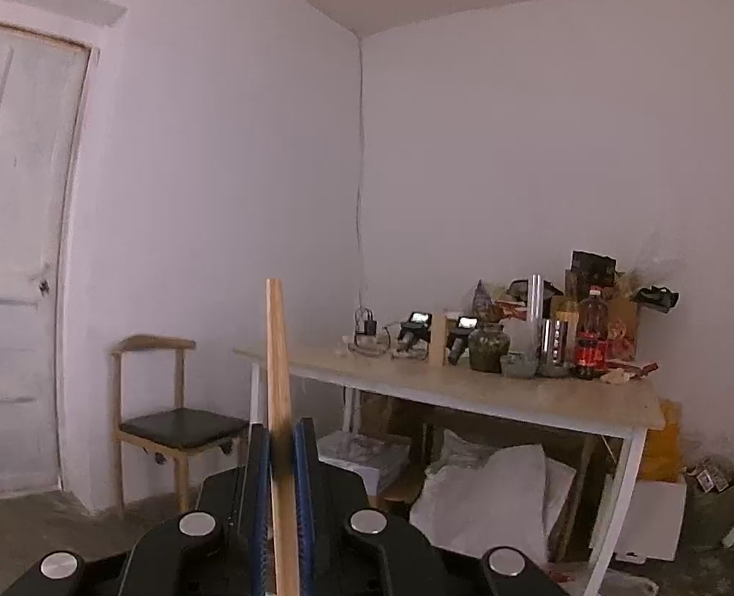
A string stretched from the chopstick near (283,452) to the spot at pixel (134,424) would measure 151.1 cm.
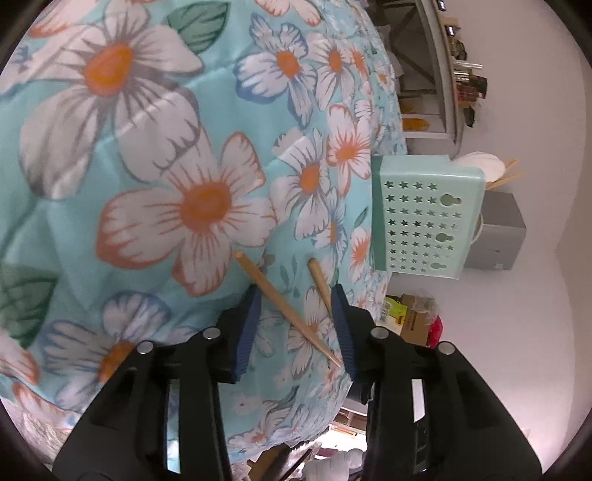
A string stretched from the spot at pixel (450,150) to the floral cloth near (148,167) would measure 247.9 cm.
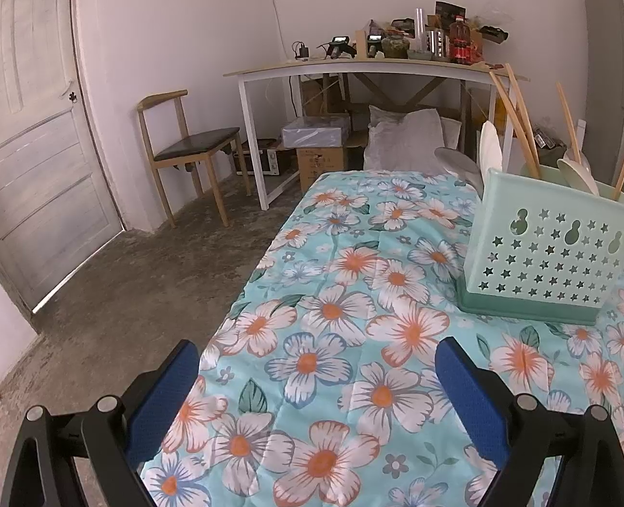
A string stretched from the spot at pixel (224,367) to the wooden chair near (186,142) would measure 144.2 cm.
